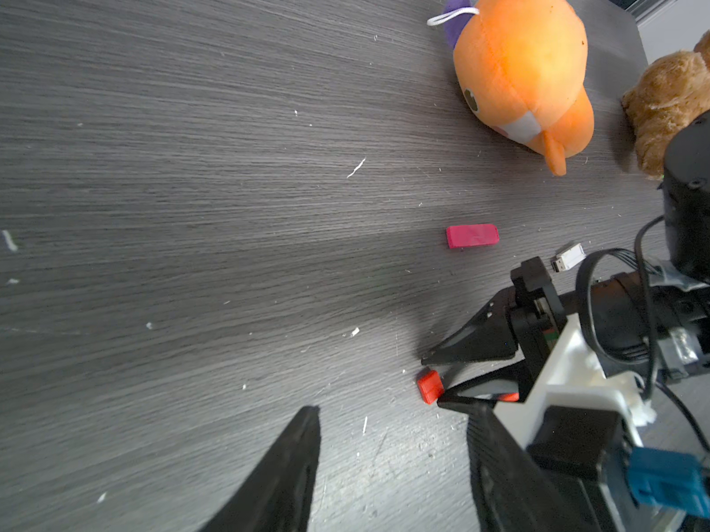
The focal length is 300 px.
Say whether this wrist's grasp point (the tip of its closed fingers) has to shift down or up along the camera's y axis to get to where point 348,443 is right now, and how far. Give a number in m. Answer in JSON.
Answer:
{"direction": "down", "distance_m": 0.059}

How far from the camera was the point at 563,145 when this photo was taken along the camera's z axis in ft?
0.900

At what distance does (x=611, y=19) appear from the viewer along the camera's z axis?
1.586ft

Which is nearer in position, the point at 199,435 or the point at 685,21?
the point at 199,435

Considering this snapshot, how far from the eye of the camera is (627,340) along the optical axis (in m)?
0.138

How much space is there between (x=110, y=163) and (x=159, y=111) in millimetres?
40

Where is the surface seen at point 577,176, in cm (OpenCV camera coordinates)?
(28.6, -10.8, 34.8)

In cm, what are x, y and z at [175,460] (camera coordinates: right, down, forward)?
(-8.9, 9.2, 16.5)

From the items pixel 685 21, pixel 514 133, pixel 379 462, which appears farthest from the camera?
pixel 685 21

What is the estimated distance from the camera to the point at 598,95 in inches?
16.12

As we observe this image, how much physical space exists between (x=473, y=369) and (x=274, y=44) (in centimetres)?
28.4

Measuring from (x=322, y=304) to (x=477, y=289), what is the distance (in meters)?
0.140

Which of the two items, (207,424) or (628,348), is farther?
(207,424)

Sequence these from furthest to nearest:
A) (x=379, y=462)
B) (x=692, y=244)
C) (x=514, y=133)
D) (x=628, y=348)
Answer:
(x=514, y=133) > (x=379, y=462) > (x=628, y=348) > (x=692, y=244)

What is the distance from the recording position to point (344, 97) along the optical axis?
0.784ft

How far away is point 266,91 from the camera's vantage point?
8.49 inches

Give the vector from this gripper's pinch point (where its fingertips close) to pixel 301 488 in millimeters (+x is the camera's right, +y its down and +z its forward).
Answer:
(-25, 9, -12)

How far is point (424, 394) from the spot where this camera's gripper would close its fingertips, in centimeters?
13.2

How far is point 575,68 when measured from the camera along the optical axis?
224 mm

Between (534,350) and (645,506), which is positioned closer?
(645,506)

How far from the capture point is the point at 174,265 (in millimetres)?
179

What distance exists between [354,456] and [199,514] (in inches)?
3.31

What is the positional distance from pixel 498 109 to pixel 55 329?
314mm

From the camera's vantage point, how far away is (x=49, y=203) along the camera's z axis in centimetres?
16.4

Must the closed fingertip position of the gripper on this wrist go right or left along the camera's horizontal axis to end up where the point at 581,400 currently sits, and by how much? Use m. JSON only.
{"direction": "right", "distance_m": 0.072}

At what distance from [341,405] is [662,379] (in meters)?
0.178

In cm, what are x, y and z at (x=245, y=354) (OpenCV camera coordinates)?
(-6.2, 4.8, 18.4)
